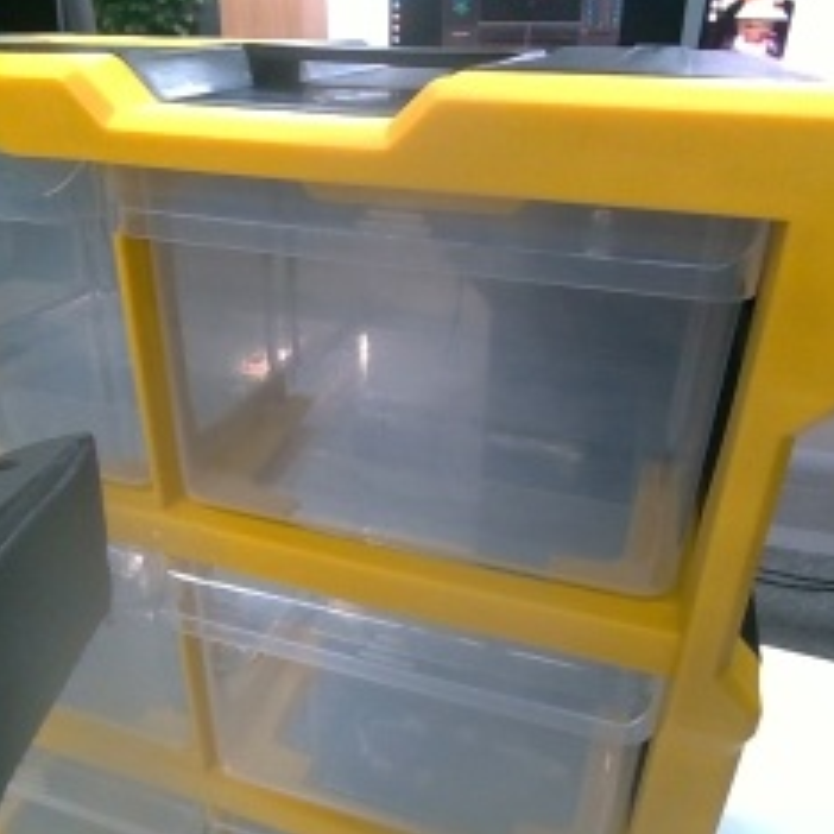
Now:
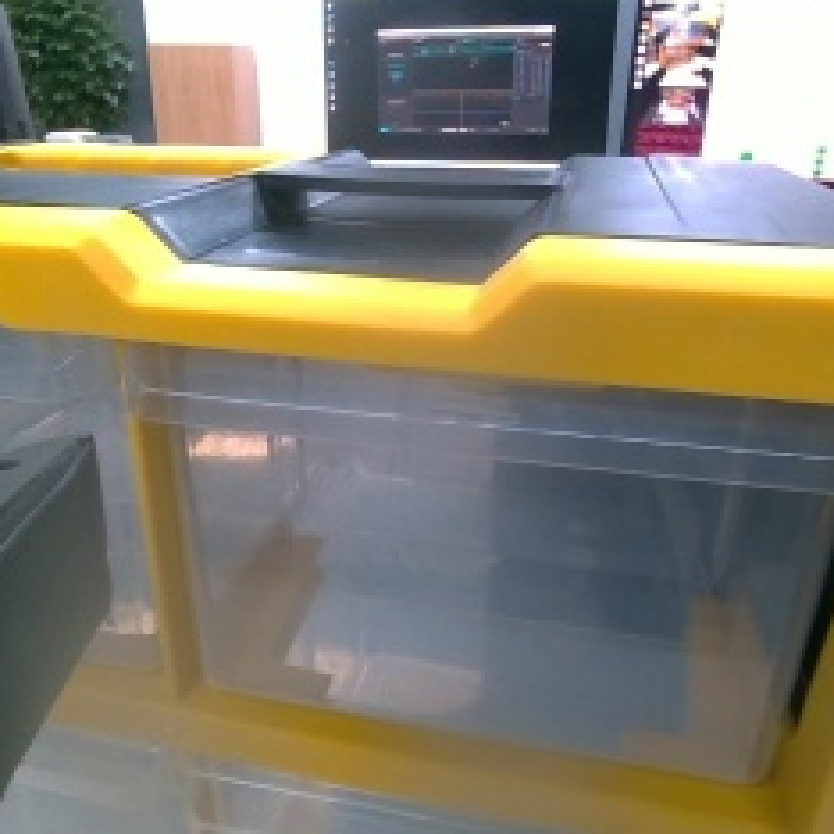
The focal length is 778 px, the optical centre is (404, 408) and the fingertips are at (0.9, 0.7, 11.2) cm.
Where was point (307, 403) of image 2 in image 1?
[264, 221]
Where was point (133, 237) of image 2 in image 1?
[116, 76]
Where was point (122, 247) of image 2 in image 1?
[105, 83]
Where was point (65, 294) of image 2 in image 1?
[56, 122]
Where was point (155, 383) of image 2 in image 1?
[135, 203]
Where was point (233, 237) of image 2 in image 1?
[216, 91]
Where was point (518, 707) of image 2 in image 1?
[462, 528]
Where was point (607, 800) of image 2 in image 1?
[530, 607]
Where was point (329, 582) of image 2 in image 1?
[313, 437]
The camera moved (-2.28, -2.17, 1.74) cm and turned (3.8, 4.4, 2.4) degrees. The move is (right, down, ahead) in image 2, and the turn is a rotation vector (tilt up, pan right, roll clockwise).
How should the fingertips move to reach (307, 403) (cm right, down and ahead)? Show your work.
Same point in image 1: (264, 221)
Lens distortion: small
With the camera's turn undone = (264, 221) rotated by (-3.8, -4.4, -2.4) degrees = (197, 279)
Parallax in y = 279 - 403 = -124 px
Pixels from centre = 279 - 408 = -129 px
Depth = (focal length * move down - pixels from centre * move ahead) / parallax = (778 * (-2.17) - (-129) * 1.74) / (-124) = (-1688.26 - (-224.46)) / (-124) = -1463.8 / (-124) = 11.8 cm
Right of the camera = (x - centre x) * depth / focal length = (307 - 404) * 11.8 / 778 = -1.5 cm
Down from the camera = (y - centre y) * depth / focal length = (403 - 408) * 11.8 / 778 = -0.1 cm
Offset = (right, down, depth) - fingertips = (-1.5, -0.1, 11.8) - (0.9, 0.7, 11.2) = (-2.4, -0.8, 0.6) cm
If I closed now, would that point be between the fingertips? maybe
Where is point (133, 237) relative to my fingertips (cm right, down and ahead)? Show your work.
Same point in image 1: (116, 76)
Lens distortion: small
With the camera's turn undone = (116, 76) rotated by (-3.8, -4.4, -2.4) degrees = (41, 139)
Parallax in y = 139 - 237 = -98 px
Pixels from centre = 139 - 408 = -269 px
Depth = (focal length * move down - pixels from centre * move ahead) / parallax = (778 * (-2.17) - (-269) * 1.74) / (-98) = (-1688.26 - (-468.06)) / (-98) = -1220.2 / (-98) = 12.5 cm
Right of the camera = (x - centre x) * depth / focal length = (133 - 404) * 12.5 / 778 = -4.4 cm
Down from the camera = (y - centre y) * depth / focal length = (237 - 408) * 12.5 / 778 = -2.7 cm
Offset = (right, down, depth) - fingertips = (-4.4, -2.7, 12.5) - (0.9, 0.7, 11.2) = (-5.3, -3.4, 1.3) cm
If I closed now, would that point be between the fingertips? no
